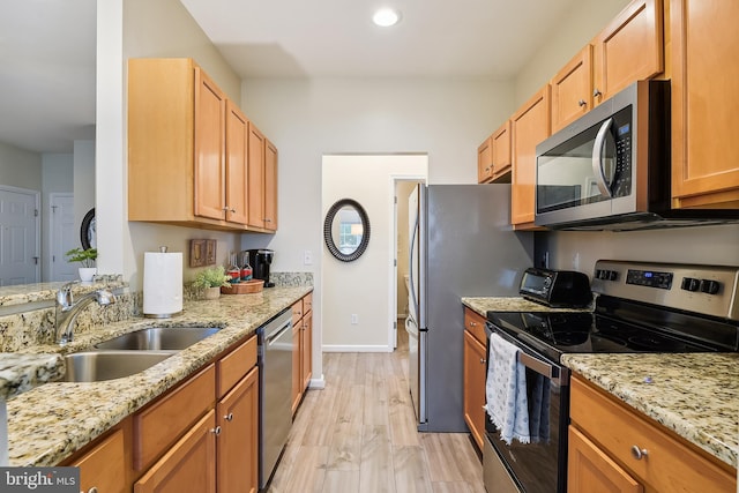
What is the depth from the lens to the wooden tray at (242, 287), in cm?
252.9
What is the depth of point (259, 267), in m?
2.94
